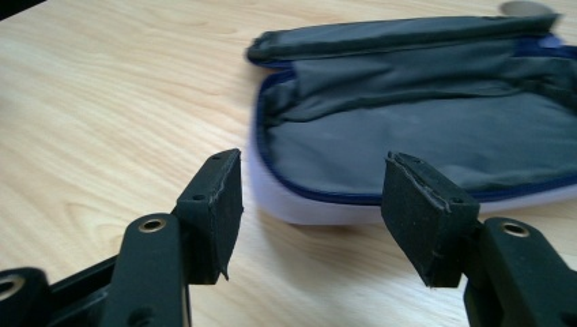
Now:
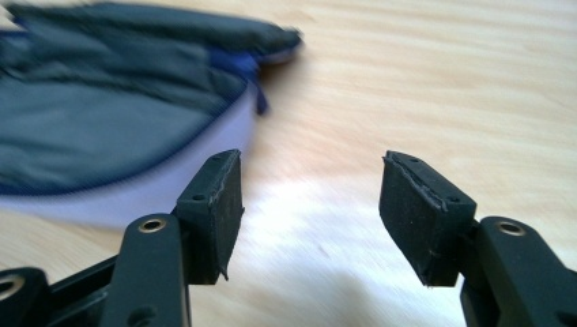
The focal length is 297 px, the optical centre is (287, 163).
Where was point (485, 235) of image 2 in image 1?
on the gripper
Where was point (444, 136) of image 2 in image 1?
out of view
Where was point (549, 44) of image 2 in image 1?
out of view
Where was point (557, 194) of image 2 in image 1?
out of view
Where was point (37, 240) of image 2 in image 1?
[249, 240]
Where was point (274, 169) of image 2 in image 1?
hidden
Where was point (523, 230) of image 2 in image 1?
on the gripper
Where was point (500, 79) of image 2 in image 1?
out of view
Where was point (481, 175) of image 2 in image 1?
out of view
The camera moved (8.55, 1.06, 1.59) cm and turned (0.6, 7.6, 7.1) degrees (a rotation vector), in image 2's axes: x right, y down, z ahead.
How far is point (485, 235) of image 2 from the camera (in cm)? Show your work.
In image 1: it moves with the camera, so can't triangulate
Estimated depth ≈ 6.7 cm
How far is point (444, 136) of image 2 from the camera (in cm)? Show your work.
In image 1: out of view, so can't triangulate
Estimated depth ≈ 17.7 cm
